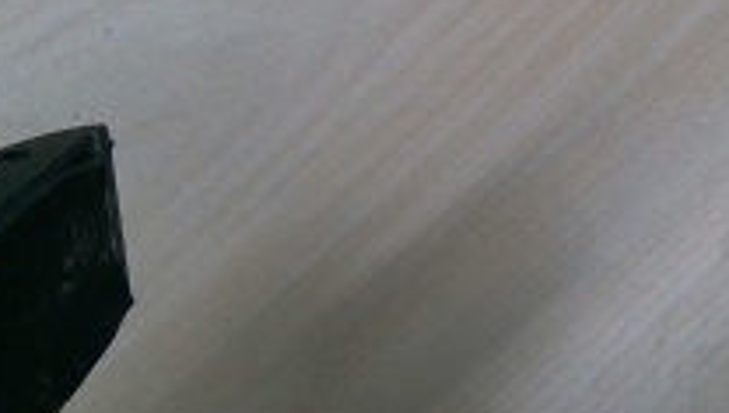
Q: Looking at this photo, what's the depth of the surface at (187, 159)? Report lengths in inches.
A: roughly 5.3 inches
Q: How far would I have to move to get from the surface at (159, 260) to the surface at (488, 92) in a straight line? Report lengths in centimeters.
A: roughly 6.5 centimeters
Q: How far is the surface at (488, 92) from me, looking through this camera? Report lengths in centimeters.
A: roughly 13.9 centimeters
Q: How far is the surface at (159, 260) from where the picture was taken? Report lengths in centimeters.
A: roughly 13.3 centimeters
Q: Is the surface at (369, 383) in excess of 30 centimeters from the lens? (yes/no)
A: no
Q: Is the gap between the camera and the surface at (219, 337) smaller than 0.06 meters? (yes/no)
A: no
